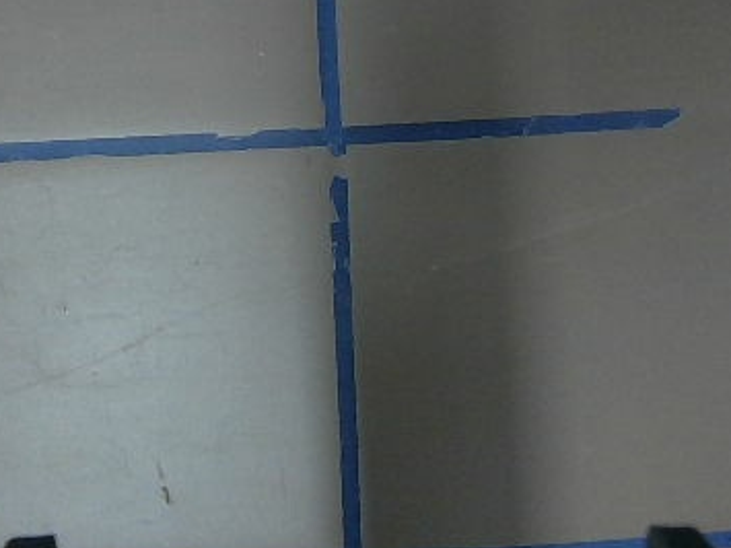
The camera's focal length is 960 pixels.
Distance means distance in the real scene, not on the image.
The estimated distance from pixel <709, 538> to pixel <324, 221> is 0.283 metres.
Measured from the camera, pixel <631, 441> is 0.559 metres away.
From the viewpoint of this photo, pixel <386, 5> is 0.501 metres away.
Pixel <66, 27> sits 0.487 metres from the camera.
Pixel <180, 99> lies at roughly 0.500 metres from the camera.
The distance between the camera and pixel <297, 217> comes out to 0.518 metres.
